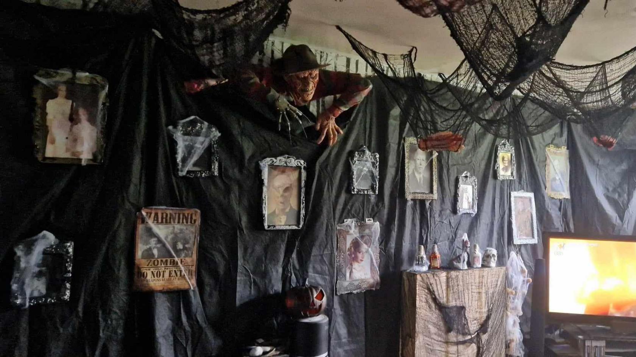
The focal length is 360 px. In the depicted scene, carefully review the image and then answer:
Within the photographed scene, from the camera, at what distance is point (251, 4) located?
1.07 meters

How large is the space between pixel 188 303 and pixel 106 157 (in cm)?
67

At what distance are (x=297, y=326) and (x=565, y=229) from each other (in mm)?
2176

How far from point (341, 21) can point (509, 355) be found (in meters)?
2.22

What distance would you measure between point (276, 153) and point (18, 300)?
43.2 inches

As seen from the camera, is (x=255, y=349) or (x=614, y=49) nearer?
(x=255, y=349)

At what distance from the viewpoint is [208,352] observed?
1.50 metres

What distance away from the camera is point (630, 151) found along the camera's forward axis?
8.77 feet

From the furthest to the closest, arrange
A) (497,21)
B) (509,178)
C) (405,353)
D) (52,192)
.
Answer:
(509,178) > (405,353) > (52,192) > (497,21)

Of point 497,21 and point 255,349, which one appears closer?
point 497,21

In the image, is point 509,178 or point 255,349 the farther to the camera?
point 509,178

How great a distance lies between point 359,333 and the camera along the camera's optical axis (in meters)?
1.87

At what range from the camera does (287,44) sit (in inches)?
69.1

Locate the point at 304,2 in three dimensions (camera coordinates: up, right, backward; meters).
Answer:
(0.71, -0.06, -1.44)

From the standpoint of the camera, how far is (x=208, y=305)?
1529 millimetres

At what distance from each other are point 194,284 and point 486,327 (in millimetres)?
1661

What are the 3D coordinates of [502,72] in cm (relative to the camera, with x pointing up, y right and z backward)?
(33, 58, -113)

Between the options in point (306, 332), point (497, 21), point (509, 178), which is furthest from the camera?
point (509, 178)

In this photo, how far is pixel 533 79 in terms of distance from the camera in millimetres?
1481

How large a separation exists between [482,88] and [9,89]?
1.74 m

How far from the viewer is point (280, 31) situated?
1.67 metres

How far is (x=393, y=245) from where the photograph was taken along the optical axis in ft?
6.61

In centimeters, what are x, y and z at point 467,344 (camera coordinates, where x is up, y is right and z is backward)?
(-94, 84, -202)
